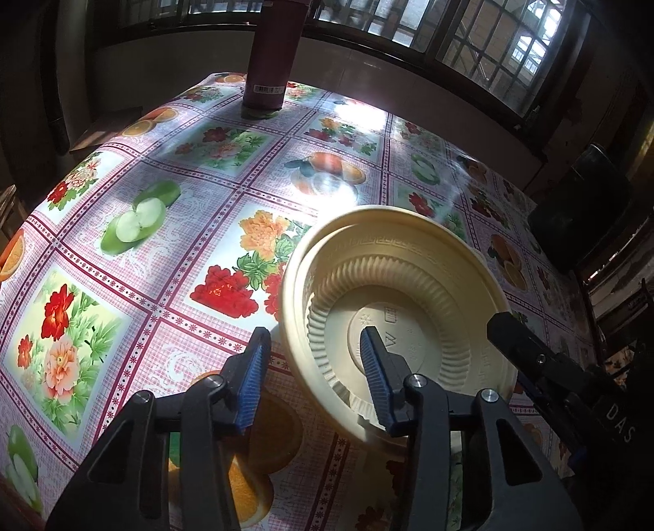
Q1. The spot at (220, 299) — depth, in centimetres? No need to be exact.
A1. 14

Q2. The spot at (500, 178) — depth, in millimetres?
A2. 401

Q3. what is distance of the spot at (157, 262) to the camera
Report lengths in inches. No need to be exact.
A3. 6

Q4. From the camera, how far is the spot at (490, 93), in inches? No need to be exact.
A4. 29

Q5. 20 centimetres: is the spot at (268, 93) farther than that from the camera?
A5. Yes.

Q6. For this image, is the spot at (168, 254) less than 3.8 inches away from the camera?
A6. No.

